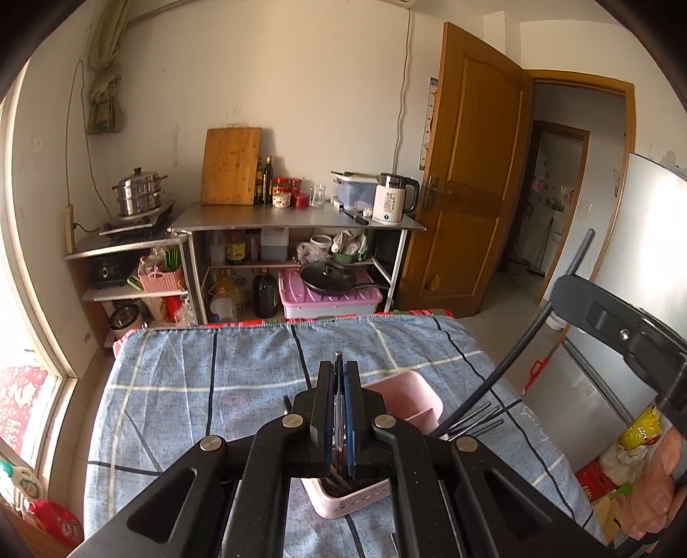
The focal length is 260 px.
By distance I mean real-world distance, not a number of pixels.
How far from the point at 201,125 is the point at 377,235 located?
49.19 inches

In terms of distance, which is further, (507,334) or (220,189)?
(507,334)

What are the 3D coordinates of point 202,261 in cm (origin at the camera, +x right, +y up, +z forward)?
(-69.6, 19.6, 118.8)

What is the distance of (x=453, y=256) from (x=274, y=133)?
4.244 ft

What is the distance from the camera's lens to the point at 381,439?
0.245 ft

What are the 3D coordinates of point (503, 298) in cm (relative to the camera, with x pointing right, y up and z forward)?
(163.5, 2.6, 230.5)

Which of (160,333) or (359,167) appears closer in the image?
(160,333)

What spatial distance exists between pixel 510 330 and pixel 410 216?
4.400 ft

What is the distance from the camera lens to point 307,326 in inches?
21.34

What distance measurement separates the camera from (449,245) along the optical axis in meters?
1.49

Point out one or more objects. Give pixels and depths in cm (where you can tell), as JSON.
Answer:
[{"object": "thin dark utensil", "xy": [338, 359]}, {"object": "kettle", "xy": [393, 200], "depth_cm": 113.5}, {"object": "blue checked tablecloth", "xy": [215, 386], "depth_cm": 38.5}, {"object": "pink divided utensil holder", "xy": [406, 397], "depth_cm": 29.1}, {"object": "chopstick", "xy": [528, 339]}, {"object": "wooden door", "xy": [468, 193], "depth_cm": 131.8}]

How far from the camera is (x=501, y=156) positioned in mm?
1213

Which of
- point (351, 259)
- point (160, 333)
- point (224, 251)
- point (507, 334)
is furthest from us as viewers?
point (507, 334)

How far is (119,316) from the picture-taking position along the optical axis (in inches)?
43.79

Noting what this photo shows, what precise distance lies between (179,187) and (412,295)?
1559 mm

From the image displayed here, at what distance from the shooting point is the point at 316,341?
0.51 meters

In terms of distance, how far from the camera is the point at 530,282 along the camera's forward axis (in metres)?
2.82

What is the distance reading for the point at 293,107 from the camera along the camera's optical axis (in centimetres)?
115.0
